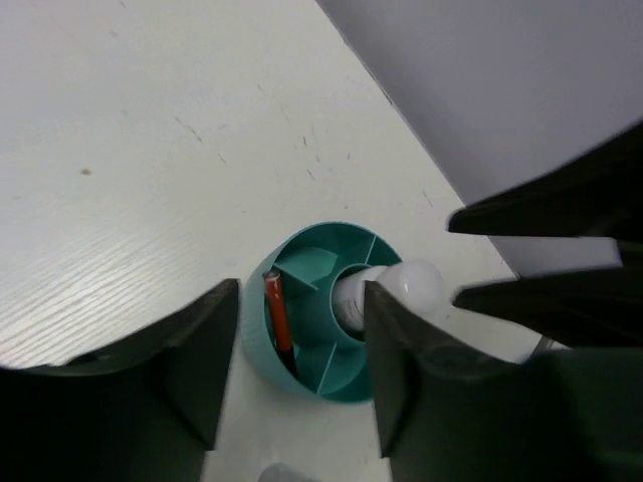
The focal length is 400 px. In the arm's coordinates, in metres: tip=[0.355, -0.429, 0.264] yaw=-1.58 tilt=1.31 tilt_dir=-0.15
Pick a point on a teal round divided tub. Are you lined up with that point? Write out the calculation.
Teal round divided tub: at (327, 251)
Spot straight below the gripper: (185, 353)
Offset right in the picture: about 0.122 m
Offset up in the picture: about 0.106 m
Picture right, in the arm's axes = (cos(yaw), sin(yaw)) = (cos(-1.58), sin(-1.58)) = (-0.009, -1.000)
Picture up, in the arm's axes = (-sin(yaw), cos(yaw)) = (1.000, -0.009)
Move = offset right * picture right + offset up * picture up = 0.122 * (-0.009, -1.000) + 0.106 * (1.000, -0.009) = (0.105, -0.123) m
New position = tip + move = (0.355, -0.429) + (0.105, -0.123) = (0.460, -0.552) m
Length of the move = sqrt(0.105^2 + (-0.123)^2) = 0.162 m
Lined up (within 0.02 m)? 0.162 >= 0.02, so no
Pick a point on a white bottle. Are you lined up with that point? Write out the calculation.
White bottle: at (414, 281)
Spot straight below the gripper: (185, 353)
Offset right in the picture: about 0.099 m
Offset up in the picture: about 0.030 m
Picture right, in the arm's axes = (cos(yaw), sin(yaw)) = (cos(-1.58), sin(-1.58)) = (-0.009, -1.000)
Picture up, in the arm's axes = (-sin(yaw), cos(yaw)) = (1.000, -0.009)
Move = offset right * picture right + offset up * picture up = 0.099 * (-0.009, -1.000) + 0.030 * (1.000, -0.009) = (0.029, -0.099) m
New position = tip + move = (0.355, -0.429) + (0.029, -0.099) = (0.384, -0.528) m
Length of the move = sqrt(0.029^2 + (-0.099)^2) = 0.103 m
Lined up (within 0.02 m)? 0.103 >= 0.02, so no
